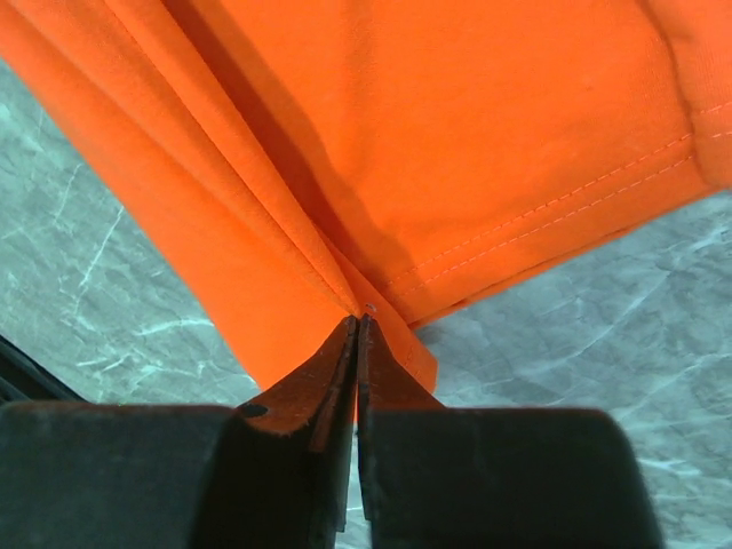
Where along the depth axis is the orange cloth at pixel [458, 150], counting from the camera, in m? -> 0.135 m
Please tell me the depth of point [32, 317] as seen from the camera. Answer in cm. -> 23.3 cm
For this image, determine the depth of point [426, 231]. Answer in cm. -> 15.1 cm
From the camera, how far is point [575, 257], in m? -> 0.149 m
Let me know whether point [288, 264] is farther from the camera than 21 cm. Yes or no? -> no
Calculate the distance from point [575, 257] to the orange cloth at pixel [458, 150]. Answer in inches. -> 2.1 in
